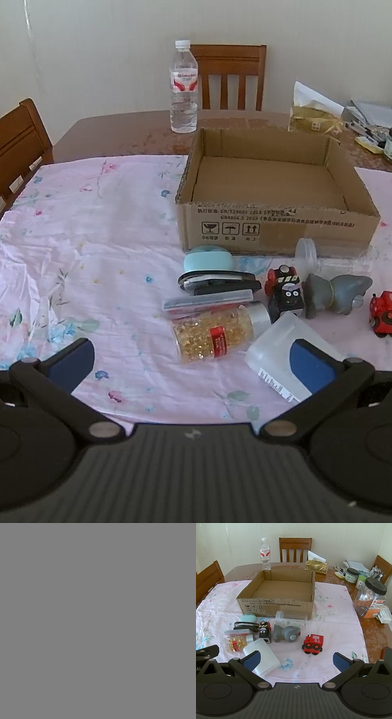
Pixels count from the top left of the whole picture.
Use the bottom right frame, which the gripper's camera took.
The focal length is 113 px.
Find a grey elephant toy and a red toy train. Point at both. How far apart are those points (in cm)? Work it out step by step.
Grey elephant toy: pixel (286, 633), depth ≈ 28.6 cm
Red toy train: pixel (313, 643), depth ≈ 28.5 cm
Difference in the image plane ≈ 7.4 cm
Depth difference = 28.6 − 28.5 = 0.1 cm
Straight-line distance = √(difference in the image plane² + depth difference²) = √(7.4² + 0.1²) = 7.4 cm
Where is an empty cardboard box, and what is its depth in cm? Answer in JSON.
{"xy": [276, 607], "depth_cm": 33.5}
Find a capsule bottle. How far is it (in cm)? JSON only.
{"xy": [236, 643], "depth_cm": 26.3}
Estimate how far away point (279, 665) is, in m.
0.269
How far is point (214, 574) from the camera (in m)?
0.563
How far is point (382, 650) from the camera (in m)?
0.297
